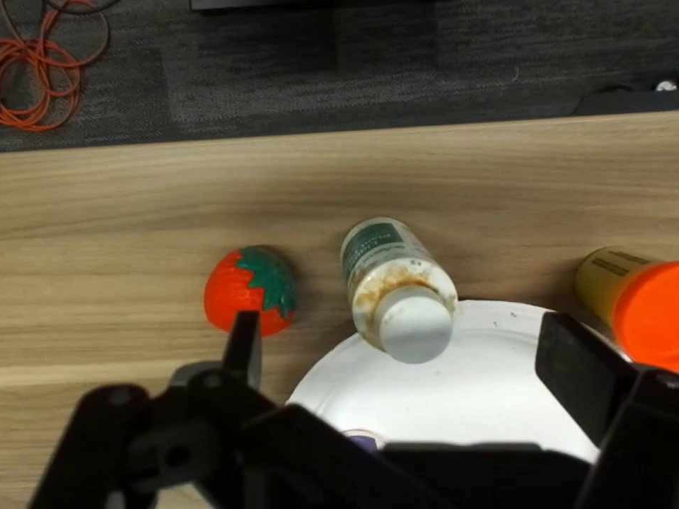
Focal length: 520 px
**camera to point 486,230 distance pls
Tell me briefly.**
The estimated depth of point 486,230 from the camera is 27.7cm.

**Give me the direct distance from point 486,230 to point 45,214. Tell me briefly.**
The distance of point 486,230 from point 45,214 is about 22.9cm.

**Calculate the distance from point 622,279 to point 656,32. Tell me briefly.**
The Euclidean distance from point 622,279 to point 656,32 measures 136.6cm.

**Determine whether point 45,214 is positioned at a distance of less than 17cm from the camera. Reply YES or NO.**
NO

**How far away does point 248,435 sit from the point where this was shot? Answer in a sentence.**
Relative to the camera, point 248,435 sits at a depth of 9.1cm.

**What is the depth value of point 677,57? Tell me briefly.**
Point 677,57 lies at roughly 134.3cm from the camera.

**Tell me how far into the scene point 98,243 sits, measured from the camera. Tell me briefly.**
The picture puts point 98,243 at a depth of 26.5cm.

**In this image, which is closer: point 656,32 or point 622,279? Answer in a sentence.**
Of the two, point 656,32 and point 622,279, the one nearest the camera is point 622,279.

